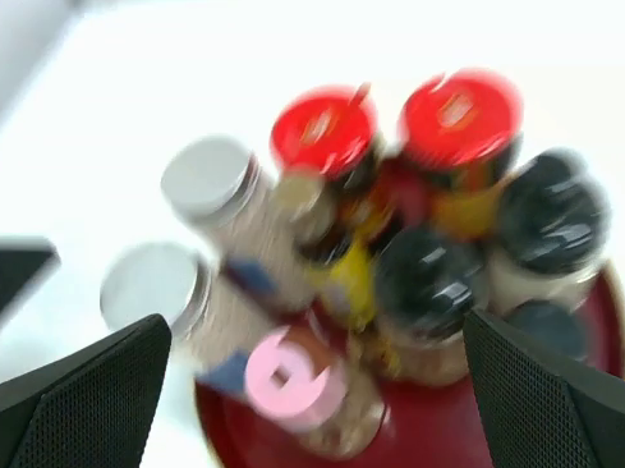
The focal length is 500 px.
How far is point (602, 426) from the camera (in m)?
0.072
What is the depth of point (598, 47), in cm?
45.0
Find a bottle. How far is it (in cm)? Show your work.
Pixel: (325, 400)
Endpoints: (286, 430), (341, 358)
Size in the image = √((341 − 286)² + (430 − 358)²) = 91 px
Real size ≈ 4.8 cm
Distance = focal length × real size / size in the image = 500 × 4.8 / 91 = 26.4 cm
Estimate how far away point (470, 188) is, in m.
0.287
